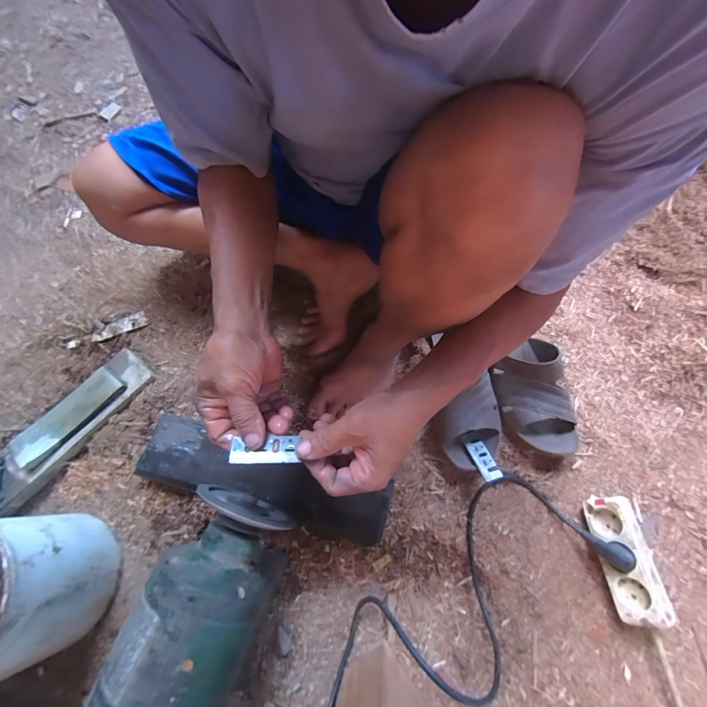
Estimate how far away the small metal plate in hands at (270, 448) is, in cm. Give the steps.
Edges: (229, 450), (296, 449)
Physical span ≈ 6.4 cm
Apparent span = √((296 − 229)² + (450 − 449)²) = 67 px
Focal length ≈ 340 px
Distance = focal length × physical span / apparent span = 340 × 6.4 / 67 = 32.5 cm
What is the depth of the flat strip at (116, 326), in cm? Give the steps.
Edges: (90, 339), (148, 318)
Physical span ≈ 11.4 cm
Apparent span = √((148 − 90)² + (339 − 318)²) = 62 px
Distance = focal length × physical span / apparent span = 340 × 11.4 / 62 = 62.5 cm
